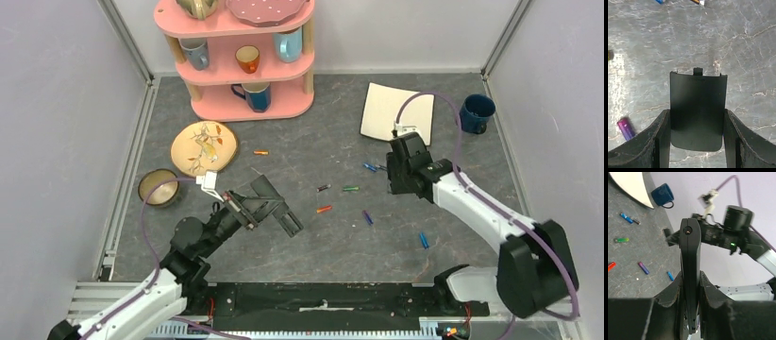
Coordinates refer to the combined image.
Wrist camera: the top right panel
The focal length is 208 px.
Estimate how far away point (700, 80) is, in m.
0.132
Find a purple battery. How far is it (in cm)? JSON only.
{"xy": [626, 129], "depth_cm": 22.7}
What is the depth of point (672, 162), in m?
0.248
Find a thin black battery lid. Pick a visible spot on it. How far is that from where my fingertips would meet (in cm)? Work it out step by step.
Where the fingertips would meet: at (697, 114), depth ≈ 14.9 cm
Thin black battery lid: at (697, 94), depth ≈ 13.5 cm
Forward = object depth − fingertip depth = 13.5 − 14.9 = -1.4 cm
Right of the fingertips ≈ 0.0 cm
Down from the fingertips ≈ -1.5 cm
Straight-line distance = √(forward² + right² + down²) = √((-1.4)² + 0.0² + (-1.5)²) = 2.1 cm
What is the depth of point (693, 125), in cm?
14.1
